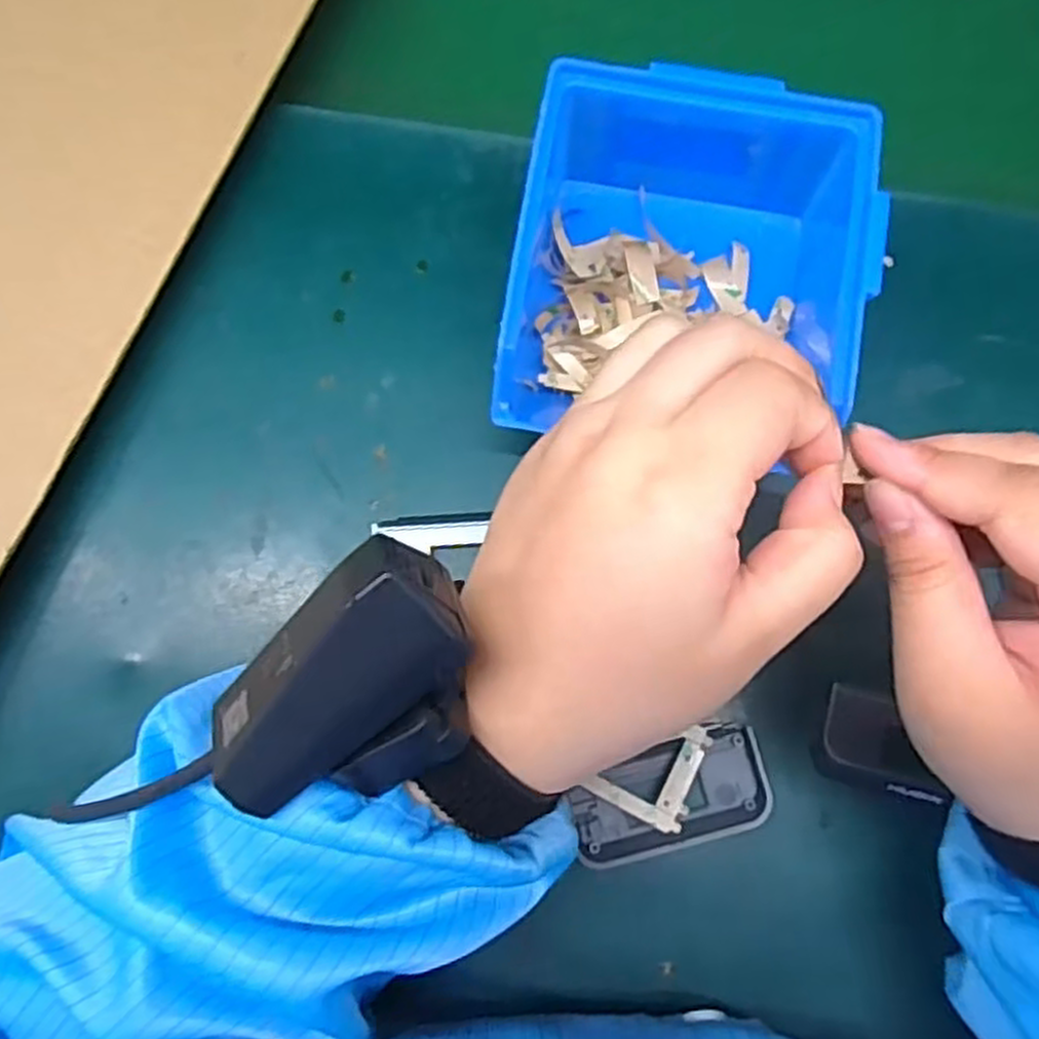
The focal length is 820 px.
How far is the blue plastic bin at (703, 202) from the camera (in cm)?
31.5
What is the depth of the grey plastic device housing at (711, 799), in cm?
30.5
